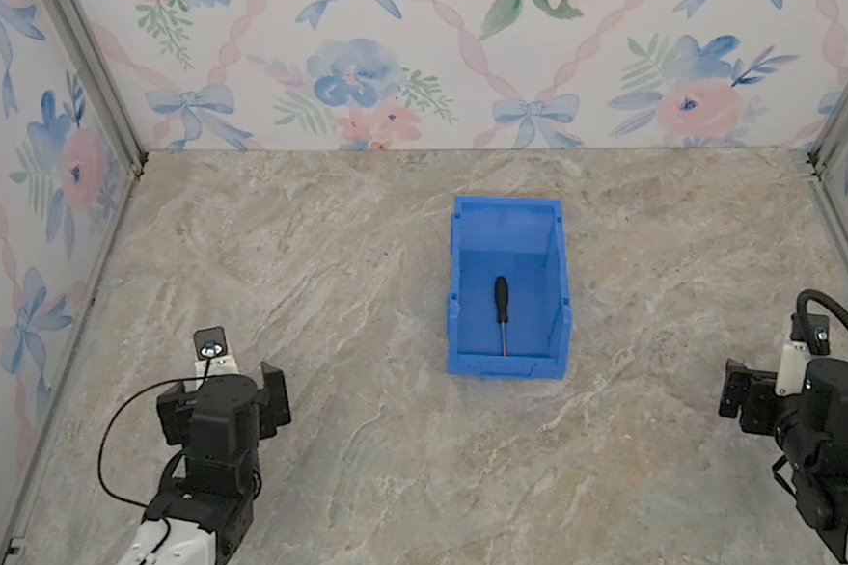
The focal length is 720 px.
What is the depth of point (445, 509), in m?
0.863
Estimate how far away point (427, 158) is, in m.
1.227
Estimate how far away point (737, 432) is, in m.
0.921
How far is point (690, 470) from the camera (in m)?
0.893
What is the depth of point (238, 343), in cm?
100.1
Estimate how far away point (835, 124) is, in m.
1.183
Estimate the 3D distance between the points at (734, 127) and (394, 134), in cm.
57.9
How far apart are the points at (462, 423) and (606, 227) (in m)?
0.401
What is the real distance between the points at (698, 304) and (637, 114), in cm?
34.2
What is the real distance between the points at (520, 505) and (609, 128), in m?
0.648
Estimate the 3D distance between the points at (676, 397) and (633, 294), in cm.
16.5
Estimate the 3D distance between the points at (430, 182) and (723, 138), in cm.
51.1
